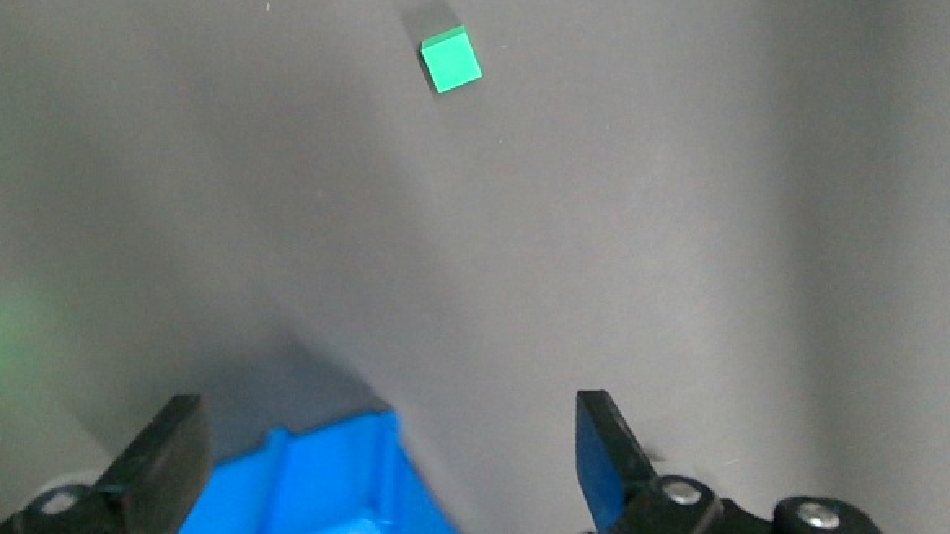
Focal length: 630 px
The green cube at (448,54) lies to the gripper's right.
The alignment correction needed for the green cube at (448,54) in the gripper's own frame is 0.021 m right and 0.139 m up.
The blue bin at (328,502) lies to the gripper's left.
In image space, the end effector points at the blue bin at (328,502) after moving down.
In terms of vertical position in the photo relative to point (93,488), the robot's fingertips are further up.
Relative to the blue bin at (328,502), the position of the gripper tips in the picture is higher.
